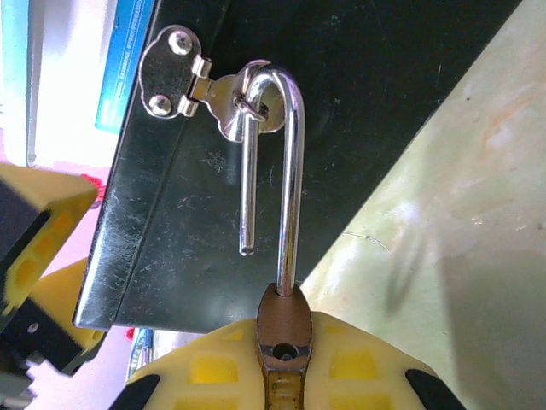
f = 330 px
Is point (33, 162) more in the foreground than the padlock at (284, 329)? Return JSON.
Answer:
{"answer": false}
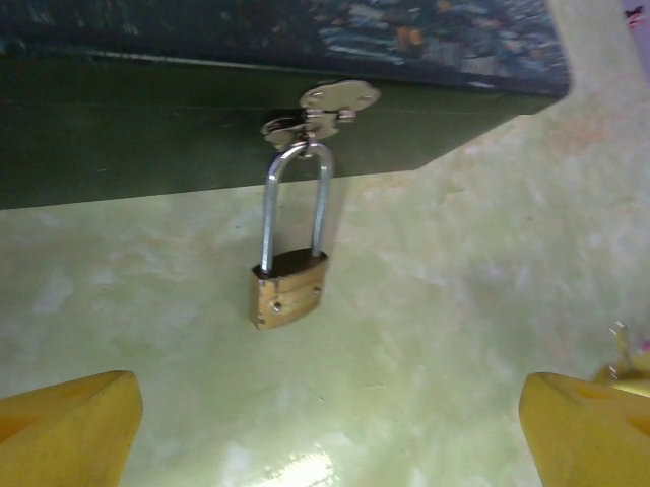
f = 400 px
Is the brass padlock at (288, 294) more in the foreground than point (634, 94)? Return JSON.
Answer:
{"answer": true}
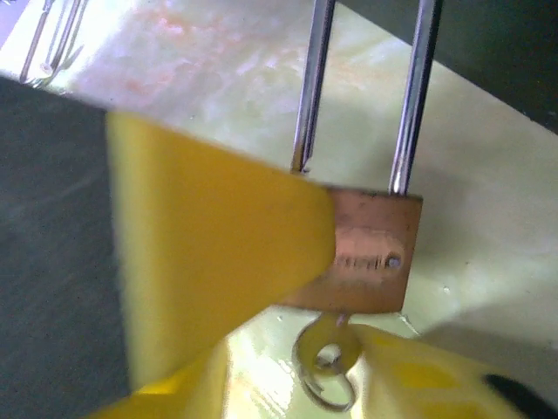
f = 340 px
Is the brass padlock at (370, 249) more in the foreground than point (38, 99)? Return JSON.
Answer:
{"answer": false}
